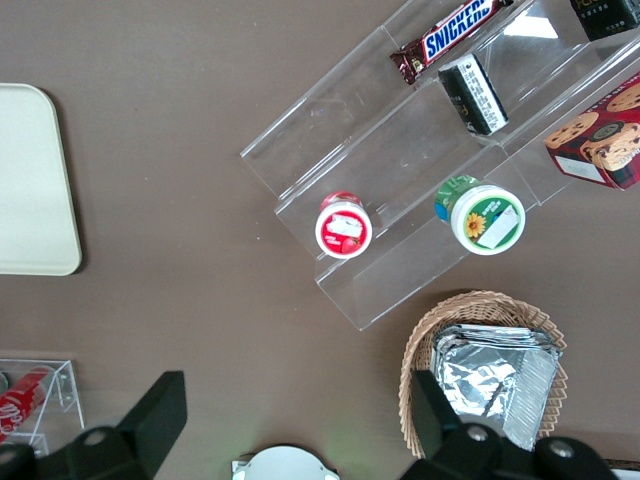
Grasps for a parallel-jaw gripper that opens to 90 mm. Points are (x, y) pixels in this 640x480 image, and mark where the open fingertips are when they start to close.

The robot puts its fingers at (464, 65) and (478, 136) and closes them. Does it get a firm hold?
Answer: No

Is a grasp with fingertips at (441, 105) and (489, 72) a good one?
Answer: Yes

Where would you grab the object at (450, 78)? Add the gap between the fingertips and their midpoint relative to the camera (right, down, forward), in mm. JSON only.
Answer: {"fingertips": [[470, 47], [484, 138]], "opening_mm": 90, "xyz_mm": [155, -148, 388]}

